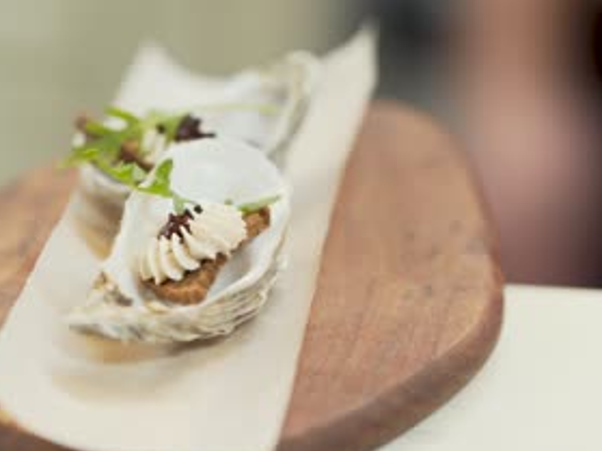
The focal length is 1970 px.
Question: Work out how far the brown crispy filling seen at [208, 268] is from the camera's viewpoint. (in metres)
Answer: 0.619 metres.

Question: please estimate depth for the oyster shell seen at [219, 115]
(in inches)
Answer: 29.5 inches.

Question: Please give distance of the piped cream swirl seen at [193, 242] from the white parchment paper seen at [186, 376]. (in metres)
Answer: 0.047 metres.

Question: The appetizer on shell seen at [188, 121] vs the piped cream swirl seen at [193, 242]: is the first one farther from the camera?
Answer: Yes.

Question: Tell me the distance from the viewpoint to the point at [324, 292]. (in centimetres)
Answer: 64.0 centimetres.

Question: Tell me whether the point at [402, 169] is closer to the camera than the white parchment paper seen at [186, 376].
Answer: No.

